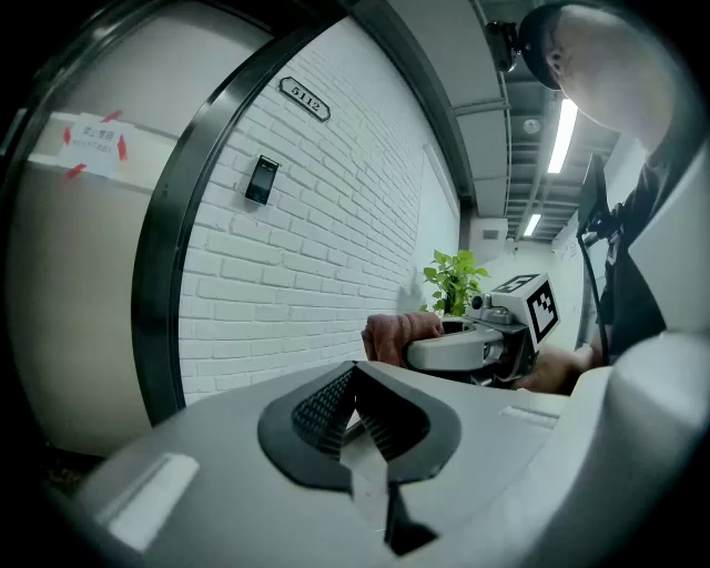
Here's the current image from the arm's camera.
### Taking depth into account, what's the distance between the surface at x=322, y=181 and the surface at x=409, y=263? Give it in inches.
around 37.8 inches

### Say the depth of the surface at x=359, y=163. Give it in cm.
around 76.3 centimetres

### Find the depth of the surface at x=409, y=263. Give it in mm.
around 1337 millimetres

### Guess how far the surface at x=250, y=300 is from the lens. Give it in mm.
around 483 millimetres

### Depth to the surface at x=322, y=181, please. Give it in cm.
around 62.0 centimetres

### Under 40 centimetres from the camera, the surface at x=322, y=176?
no

